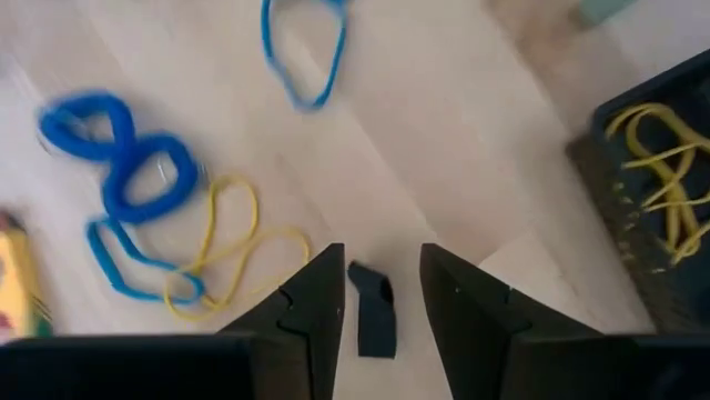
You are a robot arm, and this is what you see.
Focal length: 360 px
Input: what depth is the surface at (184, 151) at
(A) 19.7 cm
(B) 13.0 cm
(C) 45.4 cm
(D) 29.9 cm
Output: A
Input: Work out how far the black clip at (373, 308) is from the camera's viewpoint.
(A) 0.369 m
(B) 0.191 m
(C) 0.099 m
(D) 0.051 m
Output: B
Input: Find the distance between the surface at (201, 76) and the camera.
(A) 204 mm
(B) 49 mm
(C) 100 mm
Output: A
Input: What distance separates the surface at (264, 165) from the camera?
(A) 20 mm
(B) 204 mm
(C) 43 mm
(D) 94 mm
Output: B
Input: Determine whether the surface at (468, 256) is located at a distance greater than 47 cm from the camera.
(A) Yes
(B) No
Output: B
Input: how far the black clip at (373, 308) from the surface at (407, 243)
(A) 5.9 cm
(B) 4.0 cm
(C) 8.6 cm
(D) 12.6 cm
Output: B
